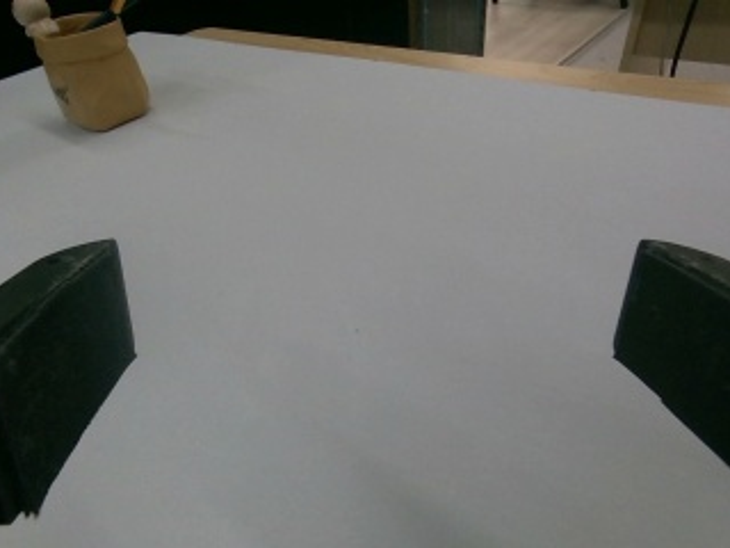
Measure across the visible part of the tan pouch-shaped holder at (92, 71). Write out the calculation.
Real span ≈ 7.1 cm
Edge pixels: (51, 87), (131, 54)
Span in the image = √((131 - 51)² + (87 - 54)²) = 87 px
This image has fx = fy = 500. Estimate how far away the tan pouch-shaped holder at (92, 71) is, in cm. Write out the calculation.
Distance from the camera = focal length × real span / span in the image = 500 × 7.1 / 87 = 40.8 cm
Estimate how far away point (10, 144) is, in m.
0.420
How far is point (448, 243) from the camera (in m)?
0.248
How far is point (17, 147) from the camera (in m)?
0.415
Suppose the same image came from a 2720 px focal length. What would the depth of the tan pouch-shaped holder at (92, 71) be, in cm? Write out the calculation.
Distance from the camera = focal length × real span / span in the image = 2720 × 7.1 / 87 = 222.0 cm
